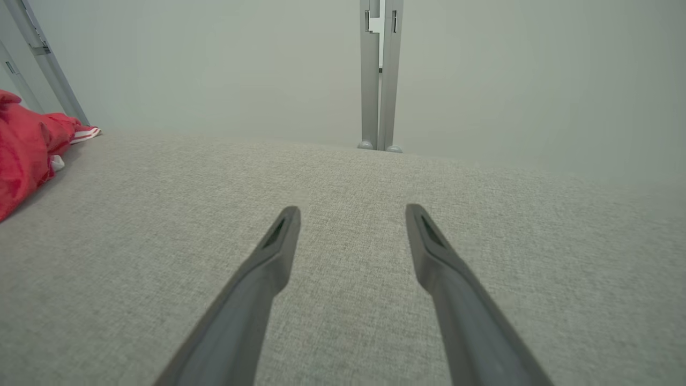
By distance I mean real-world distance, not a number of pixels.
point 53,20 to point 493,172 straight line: 46.5in
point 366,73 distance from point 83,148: 19.5in
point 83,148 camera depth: 13.6in
